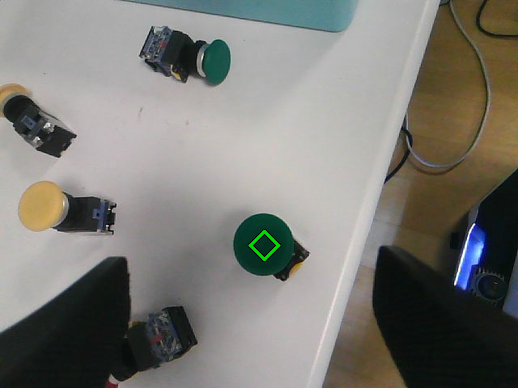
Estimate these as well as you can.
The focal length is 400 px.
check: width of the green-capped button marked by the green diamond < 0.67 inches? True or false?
False
